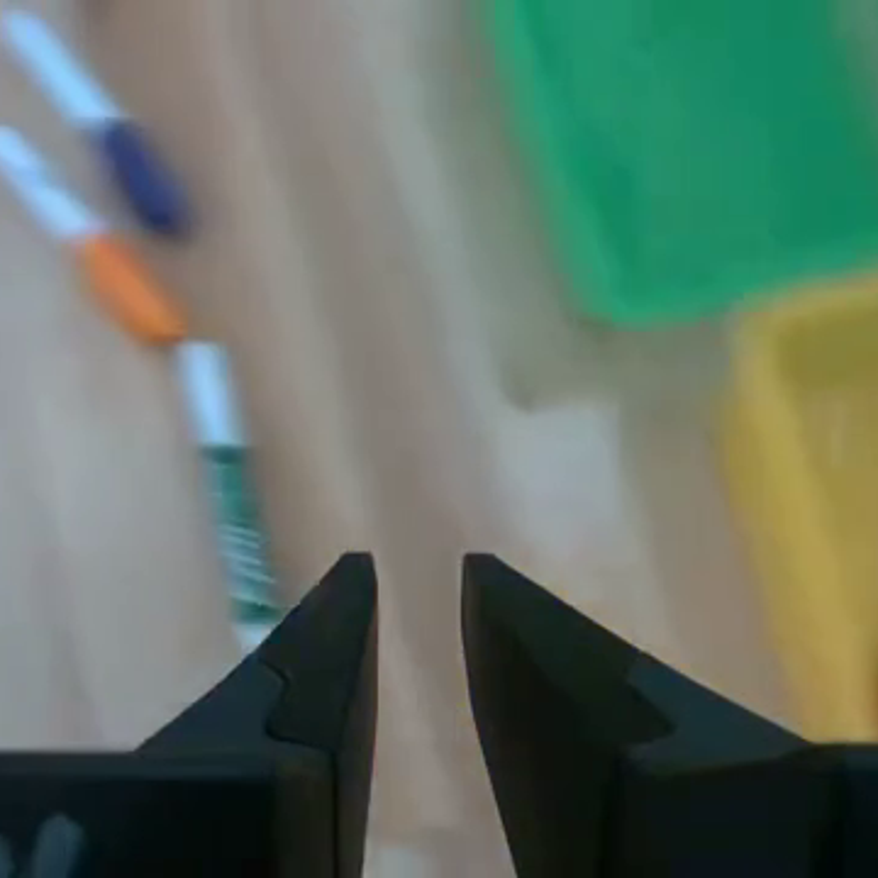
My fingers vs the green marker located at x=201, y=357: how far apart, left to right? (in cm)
4.9 centimeters left.
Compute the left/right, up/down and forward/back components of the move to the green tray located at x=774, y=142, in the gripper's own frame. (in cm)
11.0 centimeters right, 5.7 centimeters up and 13.8 centimeters forward.
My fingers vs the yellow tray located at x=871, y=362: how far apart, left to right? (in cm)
12.5 centimeters right.
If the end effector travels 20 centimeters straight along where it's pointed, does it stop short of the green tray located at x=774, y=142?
Nope.
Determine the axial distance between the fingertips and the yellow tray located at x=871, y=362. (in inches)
3.9 inches.
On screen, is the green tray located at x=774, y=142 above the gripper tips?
Yep.
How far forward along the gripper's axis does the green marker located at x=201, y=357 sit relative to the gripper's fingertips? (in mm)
118 millimeters.
